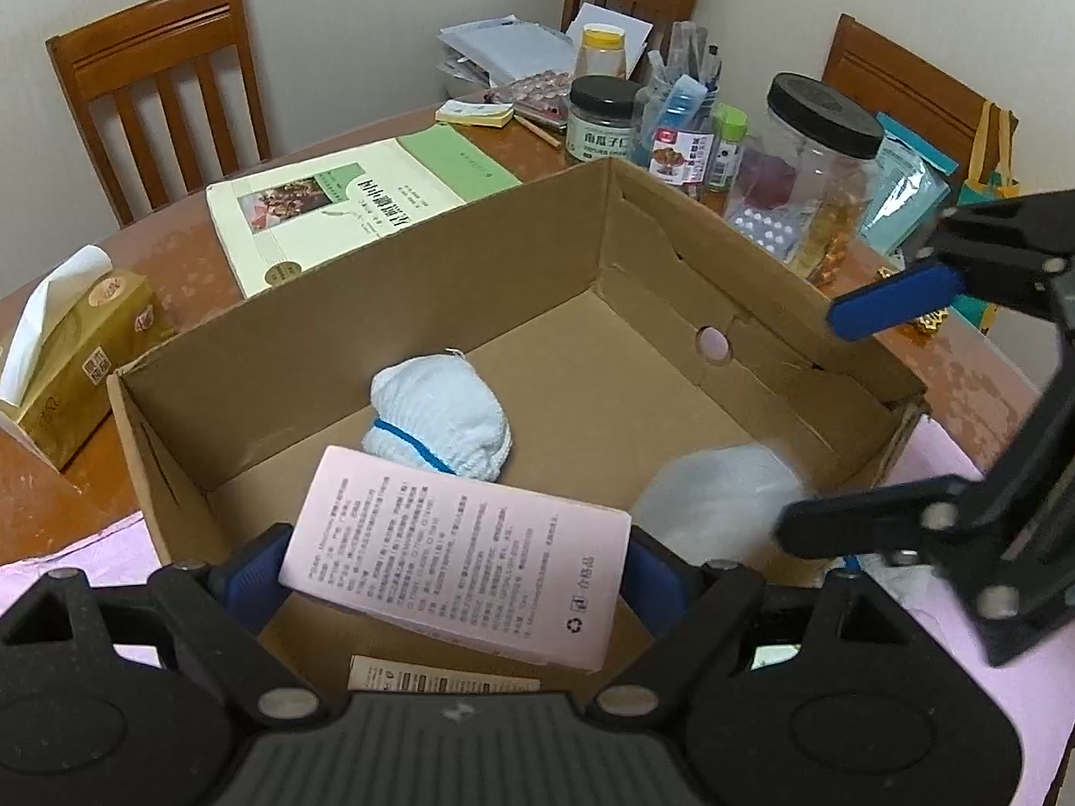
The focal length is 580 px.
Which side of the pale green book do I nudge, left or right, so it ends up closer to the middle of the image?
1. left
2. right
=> 1. left
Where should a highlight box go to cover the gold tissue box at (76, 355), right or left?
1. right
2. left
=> 2. left
